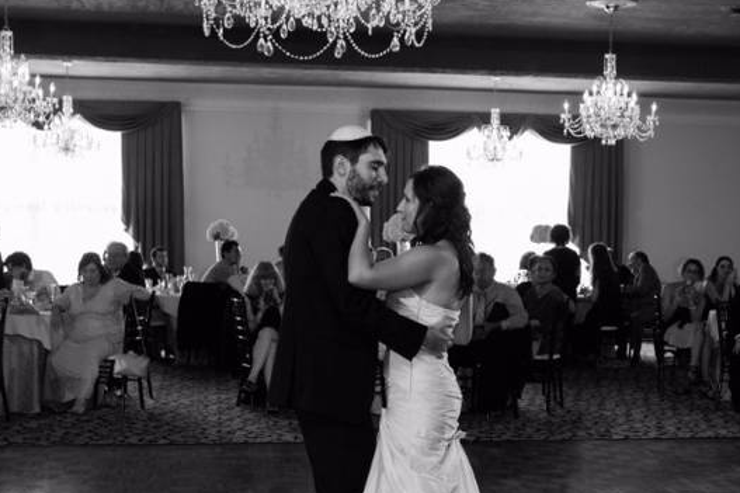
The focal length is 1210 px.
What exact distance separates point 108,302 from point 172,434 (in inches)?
55.7

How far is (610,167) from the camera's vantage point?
55.0ft

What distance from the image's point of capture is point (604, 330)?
12.7m

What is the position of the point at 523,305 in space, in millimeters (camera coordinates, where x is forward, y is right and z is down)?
(9085, 1151, 444)

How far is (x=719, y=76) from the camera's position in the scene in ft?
41.4

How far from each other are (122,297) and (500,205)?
336 inches

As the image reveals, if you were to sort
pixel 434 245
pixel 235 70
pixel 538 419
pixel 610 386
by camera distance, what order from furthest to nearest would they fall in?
pixel 235 70 → pixel 610 386 → pixel 538 419 → pixel 434 245

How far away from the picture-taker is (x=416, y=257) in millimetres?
3574

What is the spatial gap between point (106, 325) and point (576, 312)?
5562mm

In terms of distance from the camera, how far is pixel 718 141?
56.4 ft

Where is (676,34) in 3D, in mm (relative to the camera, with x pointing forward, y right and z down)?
(11656, 2945, -2039)

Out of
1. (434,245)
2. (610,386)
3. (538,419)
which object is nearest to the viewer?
(434,245)

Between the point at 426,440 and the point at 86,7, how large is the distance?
8042 millimetres

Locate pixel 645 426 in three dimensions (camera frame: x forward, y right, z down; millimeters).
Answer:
(8503, 1949, 1273)

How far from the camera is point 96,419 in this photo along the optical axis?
8.70 meters

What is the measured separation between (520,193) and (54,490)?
1131cm

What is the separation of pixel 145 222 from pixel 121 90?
1729 millimetres

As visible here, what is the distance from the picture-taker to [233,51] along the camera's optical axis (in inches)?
461

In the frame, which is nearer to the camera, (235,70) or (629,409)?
(629,409)

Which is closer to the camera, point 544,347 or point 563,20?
point 544,347

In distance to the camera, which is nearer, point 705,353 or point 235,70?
point 705,353

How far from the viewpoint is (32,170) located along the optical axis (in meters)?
15.9

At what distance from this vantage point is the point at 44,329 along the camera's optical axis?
29.7 feet
